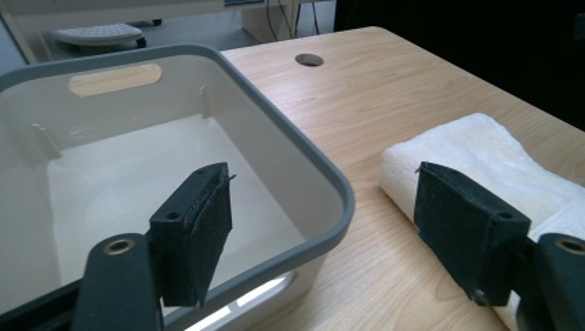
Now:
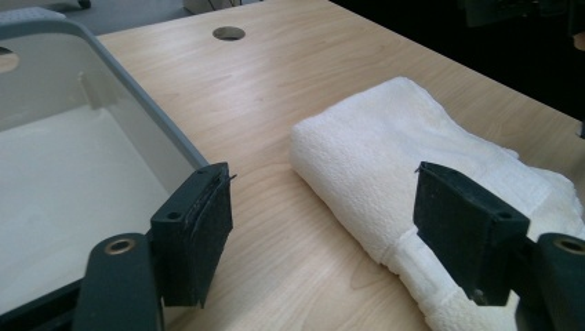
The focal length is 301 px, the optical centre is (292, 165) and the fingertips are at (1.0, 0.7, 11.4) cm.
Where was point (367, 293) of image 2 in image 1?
[452, 304]
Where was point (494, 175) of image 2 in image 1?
[578, 212]
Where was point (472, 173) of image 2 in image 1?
[555, 207]
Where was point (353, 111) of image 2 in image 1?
[441, 140]
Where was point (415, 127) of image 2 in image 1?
[496, 160]
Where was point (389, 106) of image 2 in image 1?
[471, 139]
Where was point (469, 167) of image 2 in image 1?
[554, 202]
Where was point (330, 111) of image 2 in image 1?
[419, 138]
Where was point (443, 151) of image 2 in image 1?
[525, 184]
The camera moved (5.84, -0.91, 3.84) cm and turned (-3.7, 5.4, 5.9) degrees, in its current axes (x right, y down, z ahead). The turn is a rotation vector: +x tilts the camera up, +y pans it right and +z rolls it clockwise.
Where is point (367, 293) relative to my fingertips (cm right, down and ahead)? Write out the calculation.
Match in image 1: (452, 304)
Lens distortion: small
With the camera's turn undone = (452, 304) rotated by (3.7, -5.4, -5.9) degrees = (425, 261)
Parallax in x = 425 - 367 = 58 px
Pixels from centre = 425 - 292 = 133 px
Depth = (focal length * move right - pixels from centre * move ahead) / parallax = (301 * 5.84 - 133 * 3.84) / 58 = (1757.84 - 510.72) / 58 = 1247.12 / 58 = 21.5 cm
Right of the camera = (x - centre x) * depth / focal length = (367 - 292) * 21.5 / 301 = 5.4 cm
Down from the camera = (y - centre y) * depth / focal length = (293 - 165) * 21.5 / 301 = 9.1 cm
Offset = (right, down, depth) - fingertips = (5.4, 9.1, 21.5) - (1.0, 0.7, 11.4) = (4.4, 8.4, 10.1) cm
Would closing now pinch that exact spot? no
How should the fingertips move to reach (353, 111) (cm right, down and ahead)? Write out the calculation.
Match in image 1: (441, 140)
Lens distortion: small
With the camera's turn undone = (441, 140) rotated by (3.7, -5.4, -5.9) degrees = (404, 108)
Parallax in x = 404 - 353 = 51 px
Pixels from centre = 404 - 292 = 112 px
Depth = (focal length * move right - pixels from centre * move ahead) / parallax = (301 * 5.84 - 112 * 3.84) / 51 = (1757.84 - 430.08) / 51 = 1327.76 / 51 = 26.0 cm
Right of the camera = (x - centre x) * depth / focal length = (353 - 292) * 26.0 / 301 = 5.3 cm
Down from the camera = (y - centre y) * depth / focal length = (111 - 165) * 26.0 / 301 = -4.7 cm
Offset = (right, down, depth) - fingertips = (5.3, -4.7, 26.0) - (1.0, 0.7, 11.4) = (4.3, -5.4, 14.6) cm
Would closing now pinch that exact spot? no
